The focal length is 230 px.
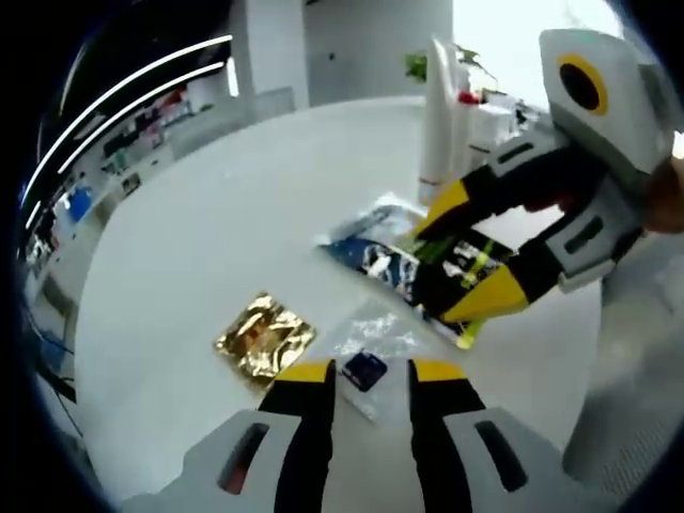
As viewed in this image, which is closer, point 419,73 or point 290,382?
point 290,382

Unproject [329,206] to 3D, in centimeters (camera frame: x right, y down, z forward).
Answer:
(-3.9, -6.4, 25.4)

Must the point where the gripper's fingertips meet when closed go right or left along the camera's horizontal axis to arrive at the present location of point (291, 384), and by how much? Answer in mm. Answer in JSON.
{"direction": "left", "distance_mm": 26}

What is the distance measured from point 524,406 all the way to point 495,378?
3.3cm

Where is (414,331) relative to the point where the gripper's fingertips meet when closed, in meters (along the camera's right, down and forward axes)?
(0.037, -0.004, 0.023)

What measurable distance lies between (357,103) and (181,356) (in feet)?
3.900

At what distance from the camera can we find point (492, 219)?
0.230 metres

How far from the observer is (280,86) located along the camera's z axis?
1827 millimetres

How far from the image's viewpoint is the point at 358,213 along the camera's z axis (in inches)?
9.52

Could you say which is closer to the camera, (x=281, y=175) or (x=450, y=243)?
(x=450, y=243)

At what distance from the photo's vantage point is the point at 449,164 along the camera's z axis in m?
0.202

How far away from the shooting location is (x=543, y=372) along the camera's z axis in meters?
0.112

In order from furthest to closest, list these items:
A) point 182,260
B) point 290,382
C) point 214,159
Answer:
point 214,159
point 182,260
point 290,382

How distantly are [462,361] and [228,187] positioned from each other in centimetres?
40.5

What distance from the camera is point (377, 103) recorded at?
902 mm

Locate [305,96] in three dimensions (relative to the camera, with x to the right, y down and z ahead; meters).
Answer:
(-0.716, -2.018, 2.148)

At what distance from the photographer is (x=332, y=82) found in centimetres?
229.8

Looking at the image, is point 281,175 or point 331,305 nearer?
point 331,305

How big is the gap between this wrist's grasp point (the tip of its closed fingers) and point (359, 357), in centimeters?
1.6

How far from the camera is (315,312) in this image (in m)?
0.161

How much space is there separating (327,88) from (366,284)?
3302mm

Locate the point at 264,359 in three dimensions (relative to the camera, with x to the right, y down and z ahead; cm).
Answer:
(-6.8, 6.6, 13.5)

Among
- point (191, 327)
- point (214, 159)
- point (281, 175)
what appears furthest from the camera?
point (214, 159)

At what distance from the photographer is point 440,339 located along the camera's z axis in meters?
0.141

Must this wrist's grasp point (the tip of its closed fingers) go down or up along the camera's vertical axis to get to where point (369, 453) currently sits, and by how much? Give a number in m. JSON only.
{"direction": "down", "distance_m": 0.057}

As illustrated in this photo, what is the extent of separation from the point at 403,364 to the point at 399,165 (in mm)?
294

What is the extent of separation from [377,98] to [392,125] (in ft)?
2.508
